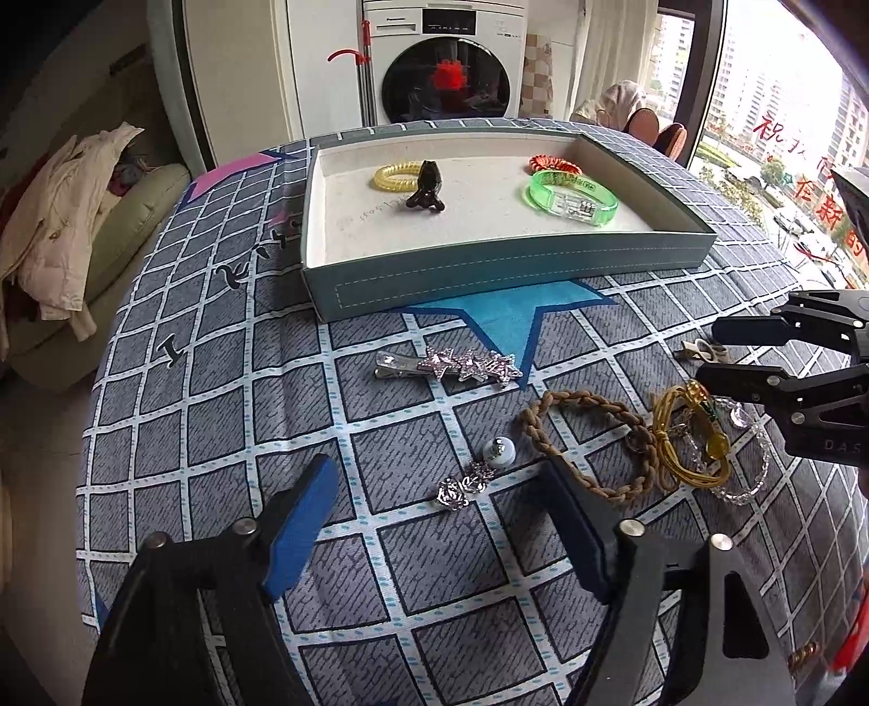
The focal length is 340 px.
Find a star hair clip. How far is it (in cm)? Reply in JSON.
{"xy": [472, 366], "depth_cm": 14.1}
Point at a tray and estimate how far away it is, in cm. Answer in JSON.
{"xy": [466, 244], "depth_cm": 14.3}
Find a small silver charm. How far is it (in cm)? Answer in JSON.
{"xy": [451, 496], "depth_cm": 11.4}
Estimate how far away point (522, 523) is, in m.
0.111
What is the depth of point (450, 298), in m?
0.174
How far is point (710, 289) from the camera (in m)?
0.192
